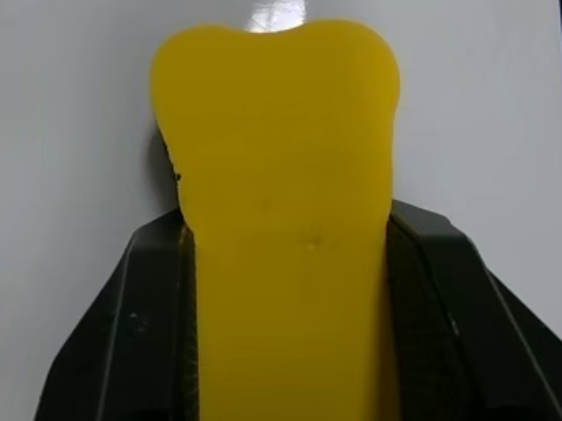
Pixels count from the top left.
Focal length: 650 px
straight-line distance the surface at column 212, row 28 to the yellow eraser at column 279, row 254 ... 35 millimeters
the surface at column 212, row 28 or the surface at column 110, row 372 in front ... The surface at column 110, row 372
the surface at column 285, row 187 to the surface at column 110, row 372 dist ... 37 millimeters
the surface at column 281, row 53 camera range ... 92 millimeters
